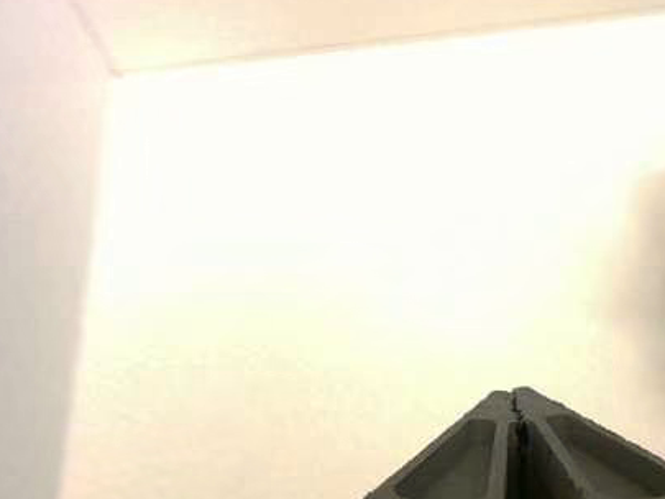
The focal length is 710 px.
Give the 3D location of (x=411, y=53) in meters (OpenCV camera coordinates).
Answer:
(0.064, -0.155, 0.573)

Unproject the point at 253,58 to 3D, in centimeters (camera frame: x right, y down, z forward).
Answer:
(-5.9, -15.2, 60.0)

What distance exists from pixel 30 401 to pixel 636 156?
41.7cm

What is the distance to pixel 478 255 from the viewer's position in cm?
46.8

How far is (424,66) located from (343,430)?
29.5 cm

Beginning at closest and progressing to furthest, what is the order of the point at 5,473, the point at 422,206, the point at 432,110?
the point at 5,473 → the point at 422,206 → the point at 432,110

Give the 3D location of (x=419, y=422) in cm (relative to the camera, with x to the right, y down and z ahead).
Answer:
(5.2, 10.4, 41.8)

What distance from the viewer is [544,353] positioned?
423 millimetres

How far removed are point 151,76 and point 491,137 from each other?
278 millimetres

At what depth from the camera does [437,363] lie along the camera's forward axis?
1.425ft

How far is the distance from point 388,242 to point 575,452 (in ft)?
1.28

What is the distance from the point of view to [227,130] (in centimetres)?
56.6

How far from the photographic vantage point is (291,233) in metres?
0.51

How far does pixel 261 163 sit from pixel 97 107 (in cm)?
13.2

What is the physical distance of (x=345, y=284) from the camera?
1.565 ft

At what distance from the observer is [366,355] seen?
0.45m

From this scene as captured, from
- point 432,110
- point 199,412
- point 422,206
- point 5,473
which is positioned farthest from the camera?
point 432,110

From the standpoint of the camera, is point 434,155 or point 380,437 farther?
point 434,155

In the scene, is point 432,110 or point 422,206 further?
point 432,110

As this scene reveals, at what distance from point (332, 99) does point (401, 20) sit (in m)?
0.08

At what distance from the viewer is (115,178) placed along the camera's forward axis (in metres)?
0.56

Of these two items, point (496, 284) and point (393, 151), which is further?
point (393, 151)

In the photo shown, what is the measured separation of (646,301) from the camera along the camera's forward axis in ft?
1.40
